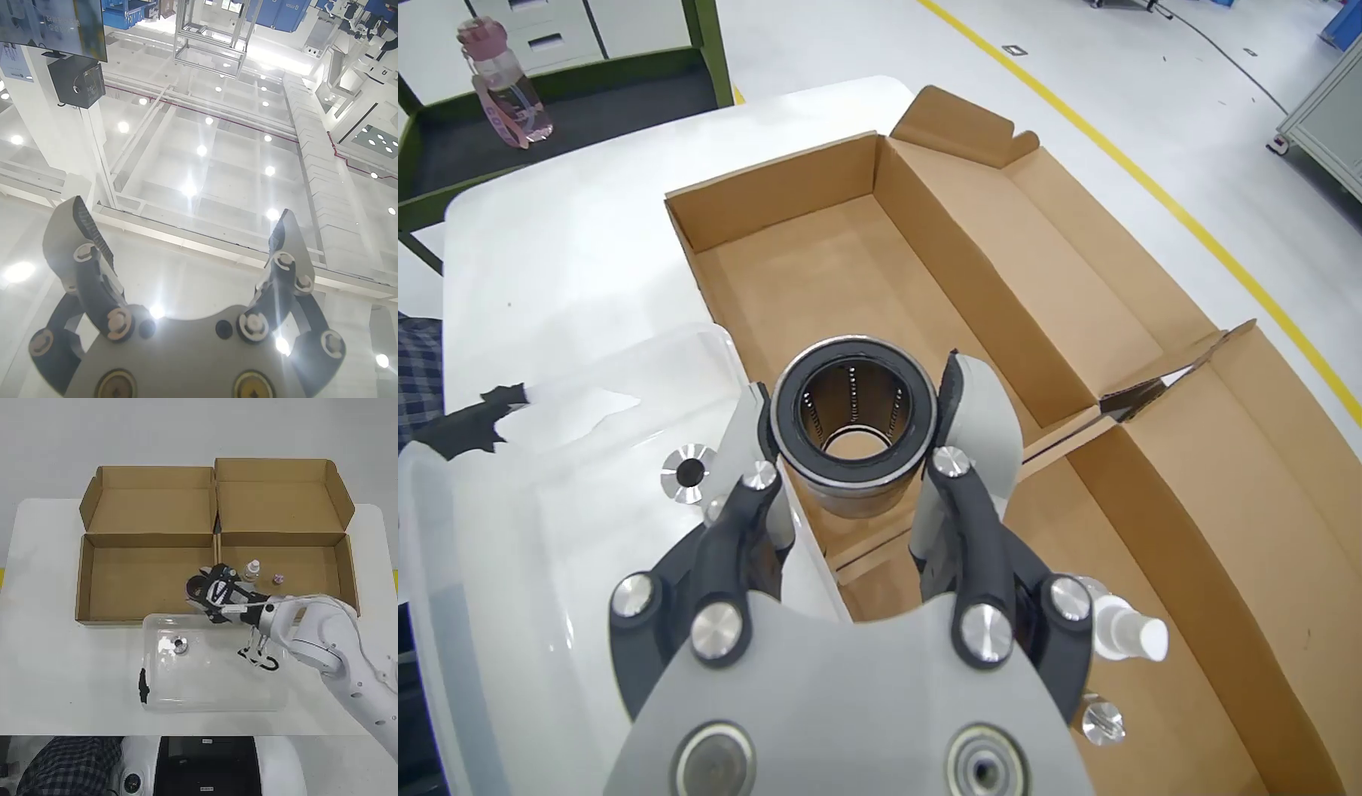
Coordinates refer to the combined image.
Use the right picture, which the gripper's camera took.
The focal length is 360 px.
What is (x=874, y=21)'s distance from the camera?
1799mm

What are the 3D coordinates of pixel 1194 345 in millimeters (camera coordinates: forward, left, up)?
(321, -315, 32)

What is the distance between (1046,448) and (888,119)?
0.445 metres

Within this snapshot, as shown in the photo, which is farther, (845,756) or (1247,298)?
(1247,298)

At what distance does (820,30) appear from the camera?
1.728 meters

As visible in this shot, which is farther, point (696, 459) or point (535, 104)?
point (535, 104)

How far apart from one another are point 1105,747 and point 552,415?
16.53 inches

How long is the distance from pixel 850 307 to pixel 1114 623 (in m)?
0.286

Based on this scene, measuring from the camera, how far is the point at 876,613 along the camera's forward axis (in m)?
0.241

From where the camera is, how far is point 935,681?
0.051 metres

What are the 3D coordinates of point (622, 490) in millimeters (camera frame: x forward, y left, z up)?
(270, 183, -84)

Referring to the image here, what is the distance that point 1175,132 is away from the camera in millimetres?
1581

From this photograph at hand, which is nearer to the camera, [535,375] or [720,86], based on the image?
[535,375]

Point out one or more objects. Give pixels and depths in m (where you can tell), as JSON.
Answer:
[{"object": "black-rimmed metal cylinder bearing", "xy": [853, 445]}, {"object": "pink water bottle", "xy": [503, 91]}, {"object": "clear plastic bin", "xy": [549, 543]}, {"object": "small metal disc", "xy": [687, 473], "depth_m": 0.230}]

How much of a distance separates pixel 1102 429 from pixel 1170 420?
3.06 inches

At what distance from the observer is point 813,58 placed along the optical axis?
160.5cm

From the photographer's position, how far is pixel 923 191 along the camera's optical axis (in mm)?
319

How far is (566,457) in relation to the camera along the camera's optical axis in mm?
258
